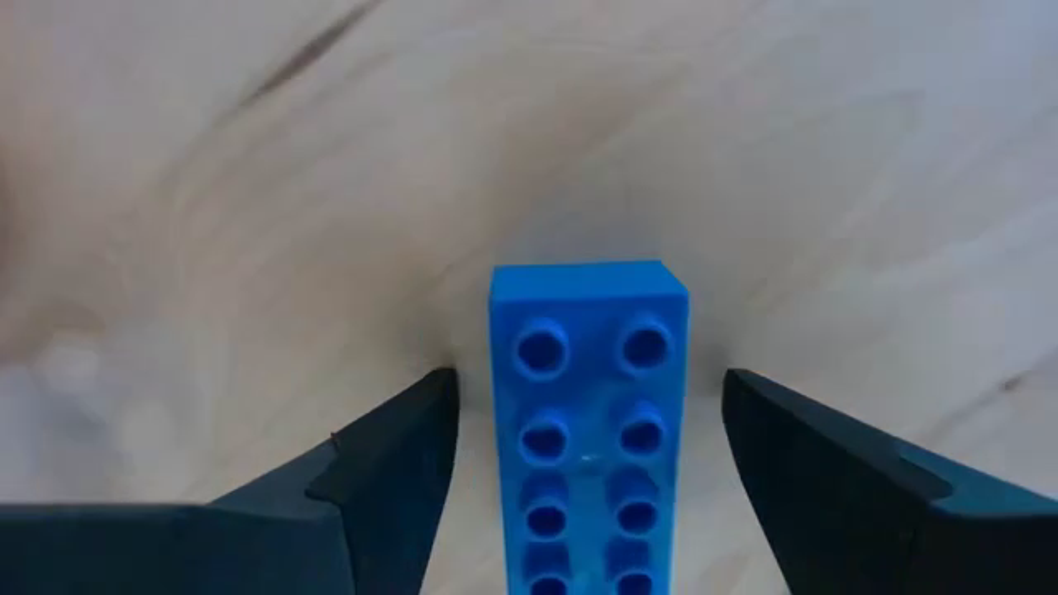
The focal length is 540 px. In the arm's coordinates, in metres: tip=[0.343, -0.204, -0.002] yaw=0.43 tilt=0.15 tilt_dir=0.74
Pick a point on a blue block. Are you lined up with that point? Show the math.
Blue block: pixel (589, 433)
Where the gripper would land: (583, 395)
Gap right in the image ~ -0.004 m
Gap up in the image ~ 0.002 m
Image right, in the arm's axes = (cos(yaw), sin(yaw)) = (cos(0.43), sin(0.43)) = (0.909, 0.417)
Image up, in the arm's axes = (-sin(yaw), cos(yaw)) = (-0.417, 0.909)
Move = gap right * image right + gap up * image up = -0.004 * (0.909, 0.417) + 0.002 * (-0.417, 0.909) = (-0.004, 0.000) m
New position = tip + move = (0.343, -0.204) + (-0.004, 0.000) = (0.339, -0.204) m
Length of the move = sqrt((-0.004)**2 + 0.000**2) = 0.004 m
Lined up (within 0.02 m)? 0.004 < 0.02, so yes
